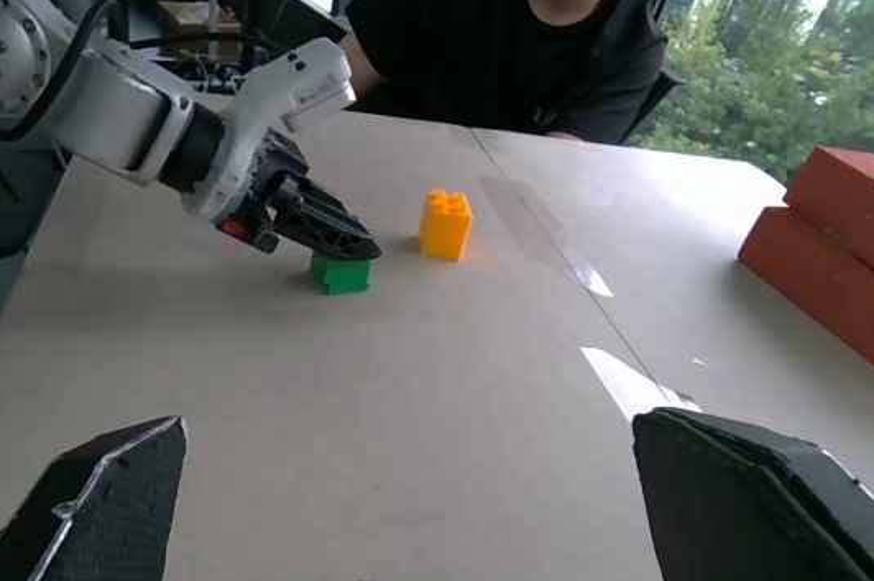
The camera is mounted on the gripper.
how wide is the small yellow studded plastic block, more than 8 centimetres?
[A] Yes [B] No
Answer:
B
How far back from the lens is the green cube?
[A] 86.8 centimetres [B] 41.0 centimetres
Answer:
B
